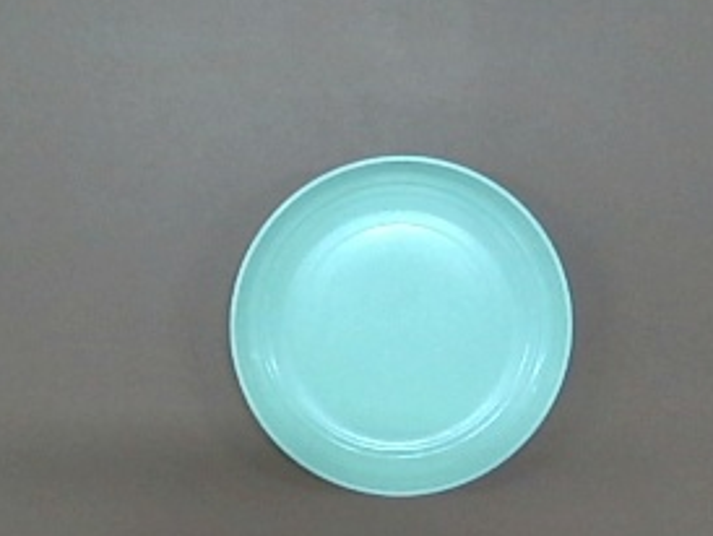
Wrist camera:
Operator: How far back from the lens is the point at (493, 344)?
Robot: 60.4 cm
Operator: From where this photo was taken, how far away is the green plate seen at (399, 326)?
Robot: 60.3 cm
Operator: Please give distance of the green plate seen at (399, 326) from the point at (581, 131).
Robot: 15.8 cm
